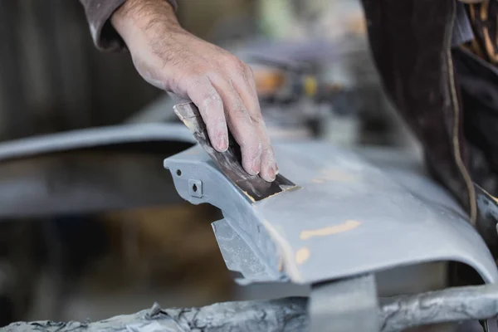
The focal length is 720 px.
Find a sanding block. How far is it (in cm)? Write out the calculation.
Position in the image: (231, 158)
Edge pixels: (173, 107), (273, 195)
Size in pixels = sqrt((273 - 173)^2 + (195 - 107)^2) = 133 px
Actual size: about 11.5 cm
Distance = focal length * actual size / size in pixels = 720 * 11.5 / 133 = 62.3 cm
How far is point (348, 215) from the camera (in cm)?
59.2
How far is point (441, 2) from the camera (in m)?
0.718
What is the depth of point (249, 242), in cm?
60.0
